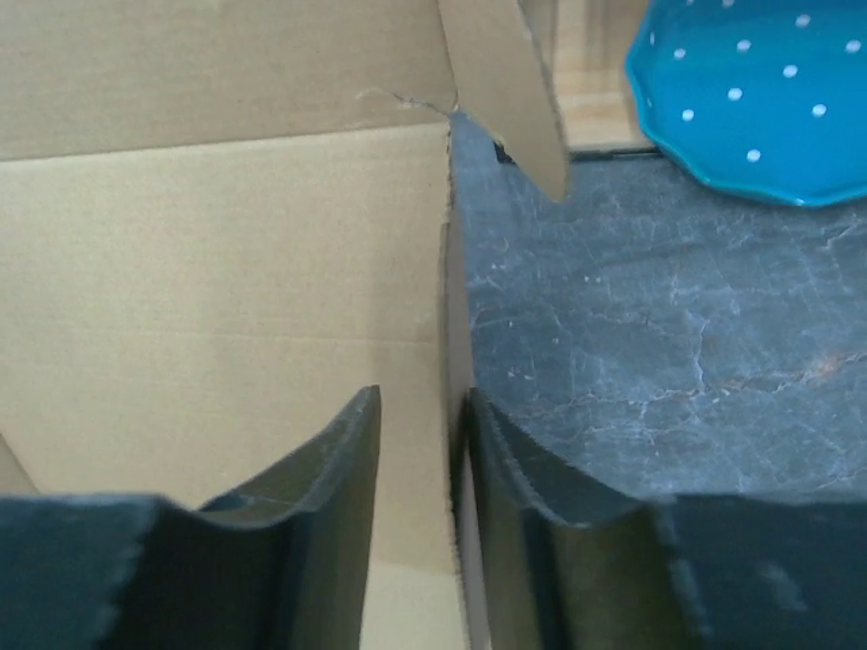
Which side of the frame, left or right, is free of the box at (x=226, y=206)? Right.
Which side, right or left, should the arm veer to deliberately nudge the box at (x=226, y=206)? Left.
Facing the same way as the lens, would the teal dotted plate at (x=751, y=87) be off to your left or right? Right.
